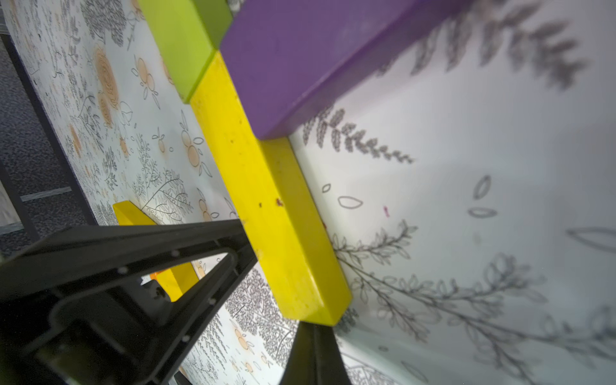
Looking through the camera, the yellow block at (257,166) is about 7.0 cm away.
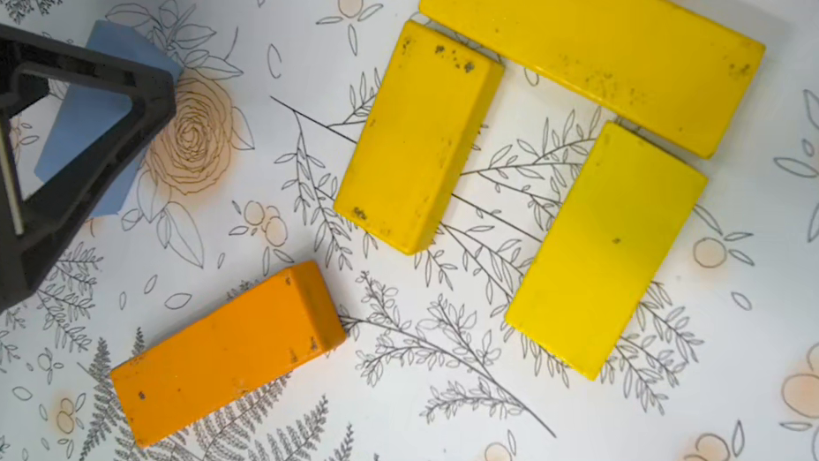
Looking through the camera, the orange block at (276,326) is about 19.0 cm away.
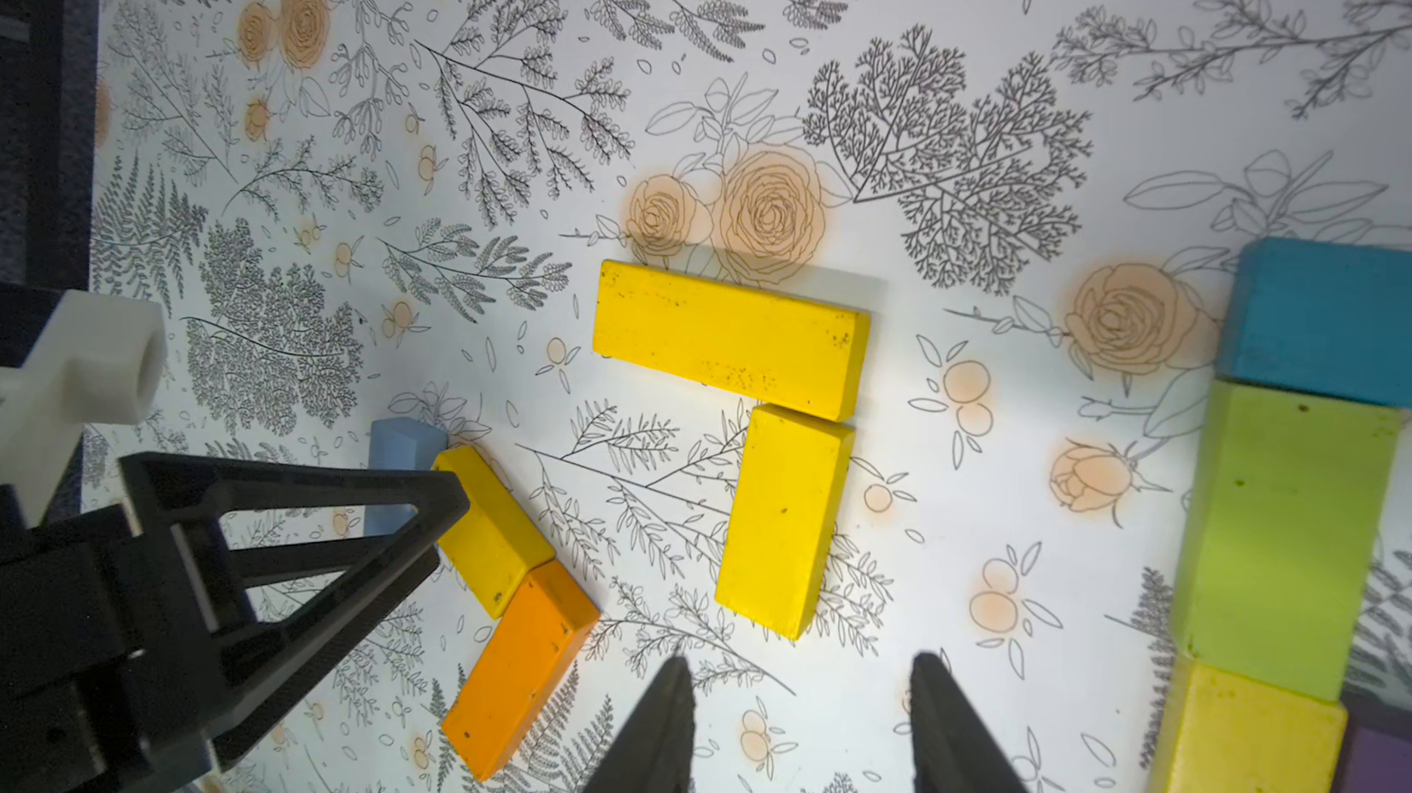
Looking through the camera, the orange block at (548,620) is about 20.9 cm away.
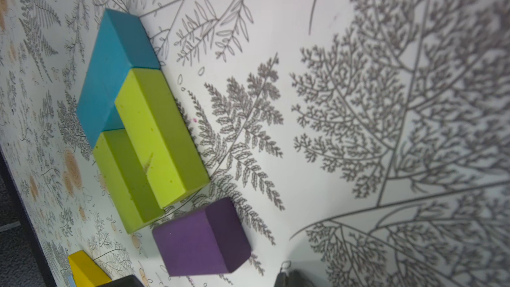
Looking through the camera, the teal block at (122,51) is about 10.3 cm away.
